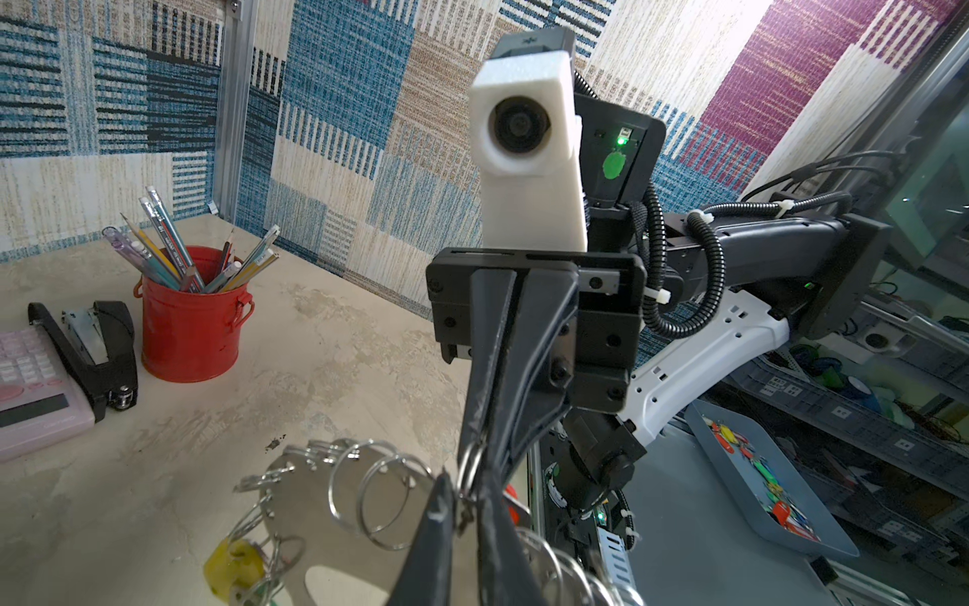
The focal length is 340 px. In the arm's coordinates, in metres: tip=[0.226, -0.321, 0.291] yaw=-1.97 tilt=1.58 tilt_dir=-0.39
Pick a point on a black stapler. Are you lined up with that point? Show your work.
Black stapler: at (89, 356)
Spot straight below the gripper: below the picture
Offset right in the picture ≈ -0.307 m
Offset up in the picture ≈ 0.218 m
Picture right, in the arm's axes = (cos(yaw), sin(yaw)) = (cos(-1.97), sin(-1.97)) = (-0.389, -0.921)
Picture up, in the arm's axes = (-sin(yaw), cos(yaw)) = (0.921, -0.389)
Move = offset right × picture right + offset up × picture up = -0.307 × (-0.389, -0.921) + 0.218 × (0.921, -0.389) = (0.320, 0.198) m
Target = tip + move = (0.226, -0.321) + (0.320, 0.198) = (0.546, -0.123) m
Length of the move = √(0.320² + 0.198²) = 0.376 m
Lined up (within 0.02 m)? 0.376 ≥ 0.02, so no
